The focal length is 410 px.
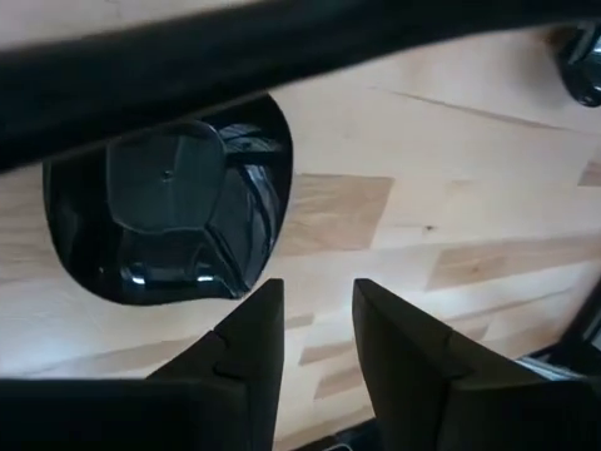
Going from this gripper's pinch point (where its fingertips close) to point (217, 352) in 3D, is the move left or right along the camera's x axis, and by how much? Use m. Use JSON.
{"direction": "left", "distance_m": 0.019}

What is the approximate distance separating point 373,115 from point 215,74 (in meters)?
0.085

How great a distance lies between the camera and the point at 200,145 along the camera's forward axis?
0.147 metres

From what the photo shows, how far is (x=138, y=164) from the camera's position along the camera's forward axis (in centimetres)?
13.9

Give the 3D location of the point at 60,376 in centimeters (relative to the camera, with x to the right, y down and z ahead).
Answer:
(-10.6, 6.7, 17.3)

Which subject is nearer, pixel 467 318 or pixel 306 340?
pixel 306 340

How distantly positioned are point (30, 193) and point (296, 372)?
194 mm

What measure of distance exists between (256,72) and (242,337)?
4.38 inches

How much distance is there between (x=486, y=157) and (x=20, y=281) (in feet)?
0.852

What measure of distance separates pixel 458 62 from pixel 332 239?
112 millimetres

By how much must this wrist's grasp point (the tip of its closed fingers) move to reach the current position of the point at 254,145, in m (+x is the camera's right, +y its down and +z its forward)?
(-0.024, -0.051, 0.048)

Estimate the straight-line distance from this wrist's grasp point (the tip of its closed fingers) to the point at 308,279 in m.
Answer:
0.120

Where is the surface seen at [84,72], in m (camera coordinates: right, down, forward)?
(-0.067, -0.047, 0.122)

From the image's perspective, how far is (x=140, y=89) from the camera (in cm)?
13.1

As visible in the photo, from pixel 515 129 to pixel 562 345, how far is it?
1.432 ft

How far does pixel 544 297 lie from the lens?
0.448 meters

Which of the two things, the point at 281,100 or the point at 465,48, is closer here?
the point at 281,100

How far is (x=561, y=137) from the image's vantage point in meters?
0.300

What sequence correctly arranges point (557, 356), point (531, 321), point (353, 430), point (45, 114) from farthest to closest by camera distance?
point (557, 356)
point (531, 321)
point (353, 430)
point (45, 114)

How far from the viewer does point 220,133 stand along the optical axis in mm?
149

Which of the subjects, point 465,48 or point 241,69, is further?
point 465,48

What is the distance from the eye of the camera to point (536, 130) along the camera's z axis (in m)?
0.278

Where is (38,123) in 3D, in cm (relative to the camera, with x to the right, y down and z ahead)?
(-8.1, -3.1, 12.1)

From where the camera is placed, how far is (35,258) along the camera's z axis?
0.144m

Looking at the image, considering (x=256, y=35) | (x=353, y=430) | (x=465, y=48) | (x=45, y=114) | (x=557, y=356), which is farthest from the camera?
(x=557, y=356)

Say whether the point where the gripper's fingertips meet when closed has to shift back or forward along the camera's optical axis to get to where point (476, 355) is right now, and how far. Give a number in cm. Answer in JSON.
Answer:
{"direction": "back", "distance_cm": 4.4}

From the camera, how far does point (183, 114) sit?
14.0 centimetres
